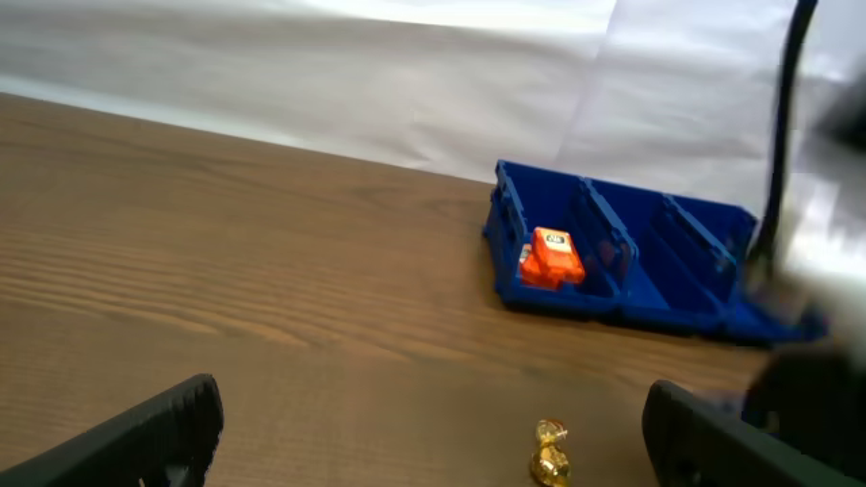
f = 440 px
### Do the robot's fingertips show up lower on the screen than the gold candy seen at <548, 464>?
No.

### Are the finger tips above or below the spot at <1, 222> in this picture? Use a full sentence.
The finger tips appear below the spot at <1, 222> in the picture.

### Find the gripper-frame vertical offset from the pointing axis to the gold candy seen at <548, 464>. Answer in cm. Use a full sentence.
The up/down move of the end effector in its own frame that lines it up with the gold candy seen at <548, 464> is 15.7 cm down.

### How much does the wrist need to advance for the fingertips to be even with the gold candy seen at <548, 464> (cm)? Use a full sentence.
To be level with the gold candy seen at <548, 464>, the gripper must still advance 10.6 cm.

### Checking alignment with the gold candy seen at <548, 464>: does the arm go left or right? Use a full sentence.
Relative to the gripper, the gold candy seen at <548, 464> is on the right.

